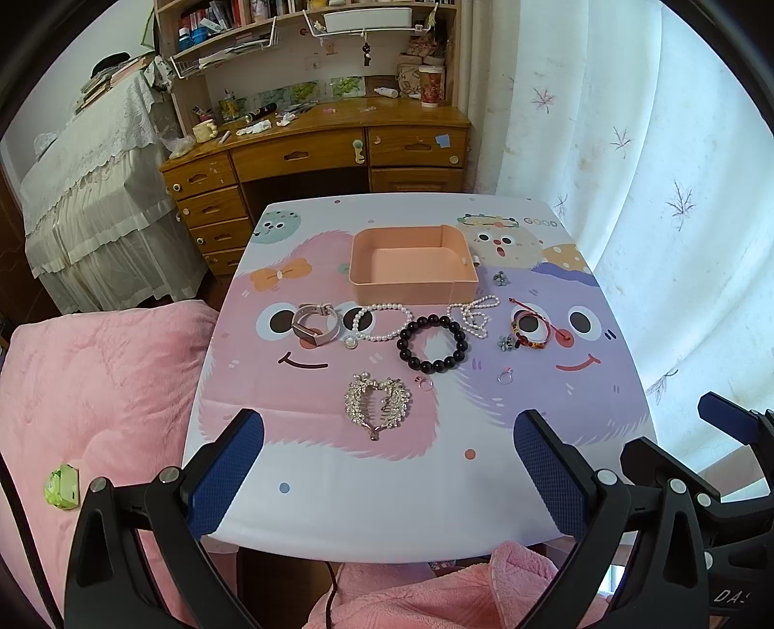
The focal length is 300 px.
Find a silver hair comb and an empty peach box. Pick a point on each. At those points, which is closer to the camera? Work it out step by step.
Silver hair comb: at (379, 400), depth ≈ 34.9 cm
Empty peach box: at (412, 264), depth ≈ 47.6 cm
Comparison: 34.9 < 47.6
Closer to the camera: silver hair comb
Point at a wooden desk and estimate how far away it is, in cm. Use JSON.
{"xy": [315, 155], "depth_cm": 87.6}
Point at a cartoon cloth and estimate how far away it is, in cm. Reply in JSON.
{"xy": [339, 474], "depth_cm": 30.0}
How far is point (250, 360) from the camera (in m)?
0.387
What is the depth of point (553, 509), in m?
0.072
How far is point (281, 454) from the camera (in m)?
0.313
